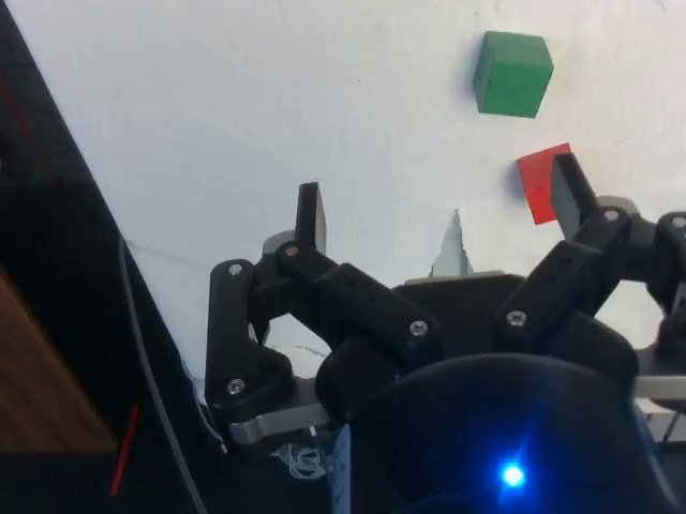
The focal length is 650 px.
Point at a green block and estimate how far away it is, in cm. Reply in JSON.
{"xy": [516, 63], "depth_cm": 51.1}
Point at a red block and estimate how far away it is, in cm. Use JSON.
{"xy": [537, 165], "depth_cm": 61.8}
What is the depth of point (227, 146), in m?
0.638
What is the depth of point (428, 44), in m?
0.556
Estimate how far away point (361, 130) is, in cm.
62.0
